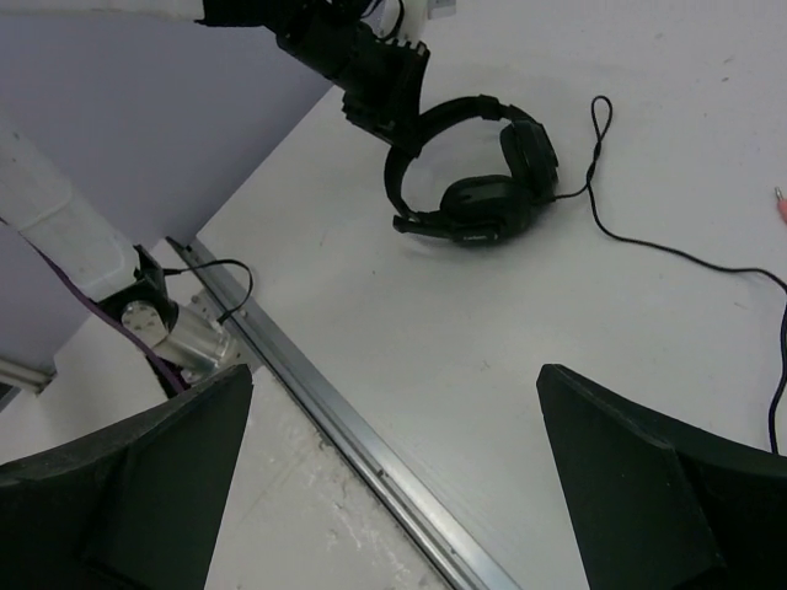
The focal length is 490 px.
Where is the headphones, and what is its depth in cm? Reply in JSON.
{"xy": [493, 208], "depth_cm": 45.4}
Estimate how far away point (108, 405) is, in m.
0.675
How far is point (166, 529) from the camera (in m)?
0.095
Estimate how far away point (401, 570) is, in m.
0.385
